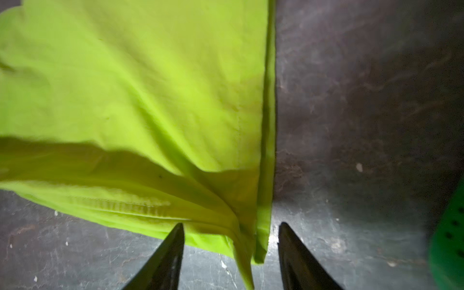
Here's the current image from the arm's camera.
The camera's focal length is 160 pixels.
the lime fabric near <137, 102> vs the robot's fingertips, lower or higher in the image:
higher
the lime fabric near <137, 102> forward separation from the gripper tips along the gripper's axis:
9.5 centimeters
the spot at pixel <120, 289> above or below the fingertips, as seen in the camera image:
below
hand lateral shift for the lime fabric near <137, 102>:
8.6 centimeters left
